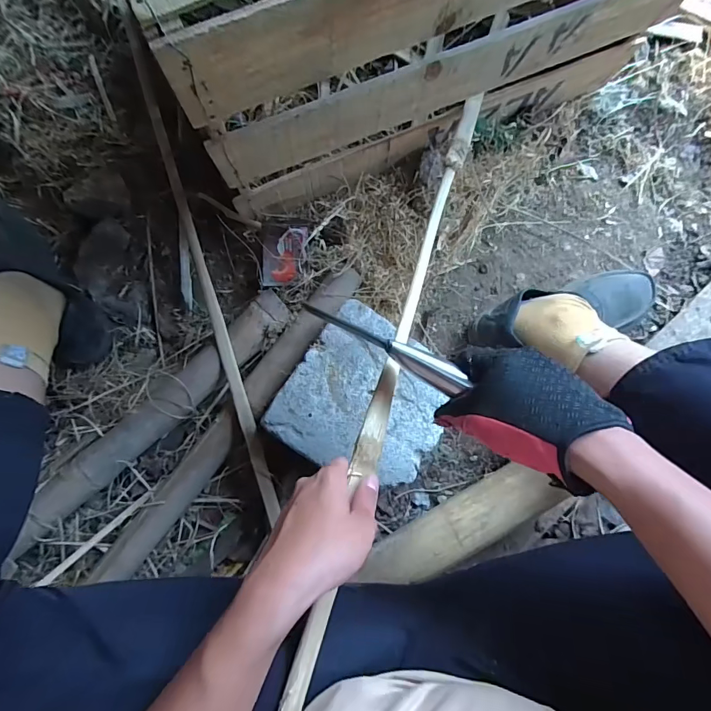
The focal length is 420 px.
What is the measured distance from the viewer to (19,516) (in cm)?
40.3

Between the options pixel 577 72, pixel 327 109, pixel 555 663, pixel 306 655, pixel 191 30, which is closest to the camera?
pixel 191 30

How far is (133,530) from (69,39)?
0.713 m

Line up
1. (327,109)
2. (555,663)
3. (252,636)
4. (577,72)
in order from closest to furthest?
(252,636), (555,663), (327,109), (577,72)

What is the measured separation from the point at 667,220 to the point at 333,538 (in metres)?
0.740

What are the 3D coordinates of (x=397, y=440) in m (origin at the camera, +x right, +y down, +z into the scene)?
(0.051, 0.103, 0.507)

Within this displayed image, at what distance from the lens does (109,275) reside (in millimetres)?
618

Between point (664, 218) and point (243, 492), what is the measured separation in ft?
2.578

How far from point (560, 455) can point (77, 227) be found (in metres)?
0.704

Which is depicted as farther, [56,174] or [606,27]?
[56,174]

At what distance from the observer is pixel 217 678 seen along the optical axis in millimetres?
239

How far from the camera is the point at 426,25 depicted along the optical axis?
0.367 meters

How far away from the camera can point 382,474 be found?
19.59 inches

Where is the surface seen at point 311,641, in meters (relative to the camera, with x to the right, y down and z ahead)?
(-0.035, 0.225, 0.329)

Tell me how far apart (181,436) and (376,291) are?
1.129 feet

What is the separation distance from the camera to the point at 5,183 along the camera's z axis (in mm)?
607

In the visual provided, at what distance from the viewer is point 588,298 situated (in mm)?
554

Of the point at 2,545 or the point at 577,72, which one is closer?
the point at 2,545

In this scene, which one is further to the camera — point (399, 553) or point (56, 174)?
point (56, 174)

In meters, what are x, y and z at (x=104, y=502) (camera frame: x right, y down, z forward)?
(-0.349, 0.204, 0.581)

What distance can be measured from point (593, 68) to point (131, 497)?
879 millimetres

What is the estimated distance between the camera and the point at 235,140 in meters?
0.414

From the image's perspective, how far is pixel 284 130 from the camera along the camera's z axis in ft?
1.391
